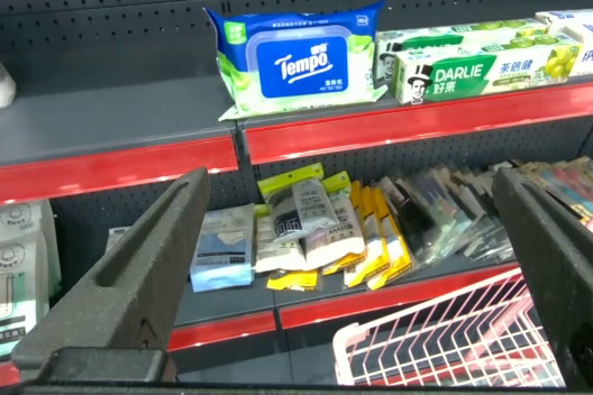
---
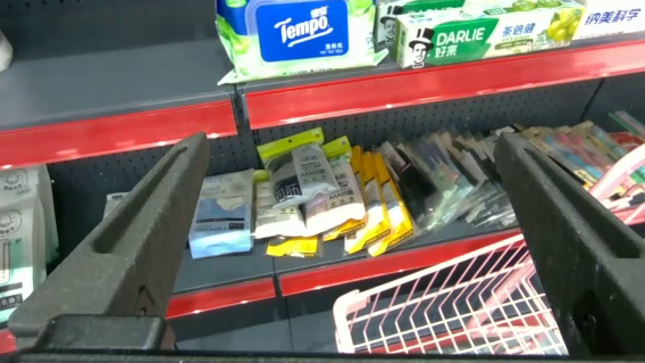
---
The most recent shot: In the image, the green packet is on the right.
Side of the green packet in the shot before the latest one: right.
